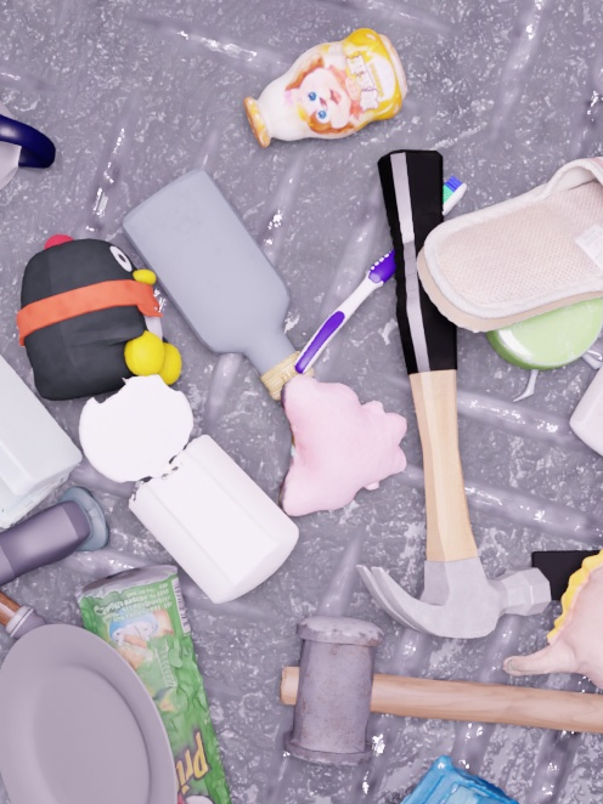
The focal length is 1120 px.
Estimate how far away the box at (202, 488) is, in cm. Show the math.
Opposite edges: (93, 398), (257, 587)
Actual span ≈ 16.6 cm
Span in the image = √((257 - 93)² + (587 - 398)²) = 250 px
Distance from the camera = focal length · actual span / span in the image = 1120 · 16.6 / 250 = 74.4 cm
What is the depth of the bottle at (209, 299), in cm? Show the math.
Opposite edges: (157, 190), (289, 380)
Actual span ≈ 16.0 cm
Span in the image = √((289 - 157)² + (380 - 190)²) = 231 px
Distance from the camera = focal length · actual span / span in the image = 1120 · 16.0 / 231 = 77.6 cm
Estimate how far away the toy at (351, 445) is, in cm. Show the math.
Opposite edges: (306, 374), (306, 514)
Actual span ≈ 9.7 cm
Span in the image = 514 - 374 = 140 px
Distance from the camera = focal length · actual span / span in the image = 1120 · 9.7 / 140 = 77.6 cm
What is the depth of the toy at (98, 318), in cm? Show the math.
Opposite edges: (20, 344), (173, 345)
Actual span ≈ 10.3 cm
Span in the image = √((173 - 20)² + (345 - 344)²) = 153 px
Distance from the camera = focal length · actual span / span in the image = 1120 · 10.3 / 153 = 75.4 cm
